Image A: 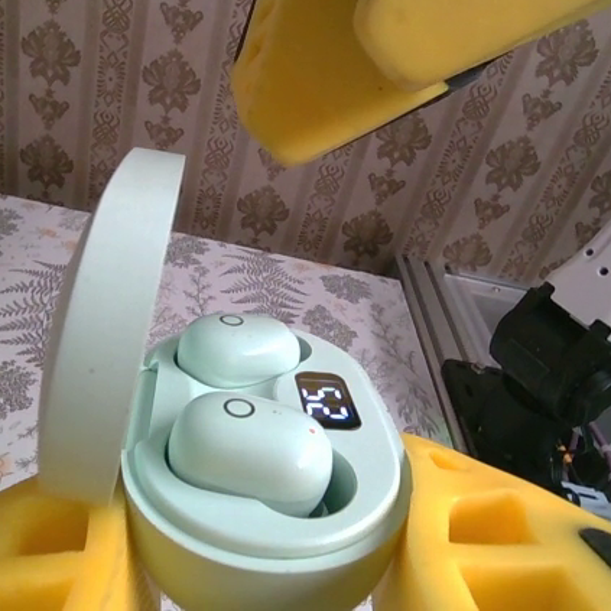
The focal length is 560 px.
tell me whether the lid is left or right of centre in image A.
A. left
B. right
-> A
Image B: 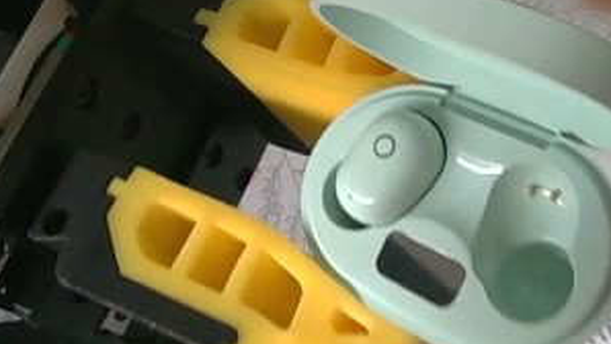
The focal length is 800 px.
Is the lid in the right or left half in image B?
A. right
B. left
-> A
